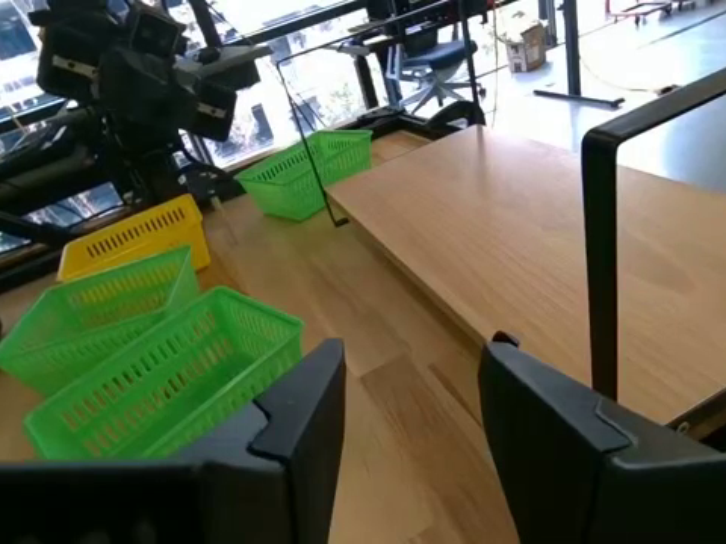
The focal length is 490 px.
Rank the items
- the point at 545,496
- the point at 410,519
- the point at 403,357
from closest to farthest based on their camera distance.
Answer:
the point at 545,496
the point at 410,519
the point at 403,357

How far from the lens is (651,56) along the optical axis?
3.296 m

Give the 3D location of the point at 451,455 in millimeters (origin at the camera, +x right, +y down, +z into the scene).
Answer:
(48, 99, 263)

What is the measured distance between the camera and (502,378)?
0.291 feet

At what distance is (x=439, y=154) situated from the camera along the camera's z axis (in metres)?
0.516

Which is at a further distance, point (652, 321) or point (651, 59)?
point (651, 59)

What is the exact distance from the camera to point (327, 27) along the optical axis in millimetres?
3554

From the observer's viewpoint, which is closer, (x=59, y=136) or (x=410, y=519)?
(x=410, y=519)

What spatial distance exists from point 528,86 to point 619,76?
1.892 ft

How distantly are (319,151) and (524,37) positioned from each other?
3388 millimetres

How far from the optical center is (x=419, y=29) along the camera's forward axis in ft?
8.229

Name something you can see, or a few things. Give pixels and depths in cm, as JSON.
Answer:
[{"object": "bare plank", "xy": [542, 248], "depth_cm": 32.2}]

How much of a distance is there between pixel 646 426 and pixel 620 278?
237 millimetres

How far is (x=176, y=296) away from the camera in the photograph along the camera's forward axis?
38.7cm

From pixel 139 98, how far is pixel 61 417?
320 mm

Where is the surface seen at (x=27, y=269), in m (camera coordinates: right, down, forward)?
(-0.460, -0.003, 0.673)

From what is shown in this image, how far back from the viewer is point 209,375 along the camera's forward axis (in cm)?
37.2

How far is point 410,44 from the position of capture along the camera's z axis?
272.2cm
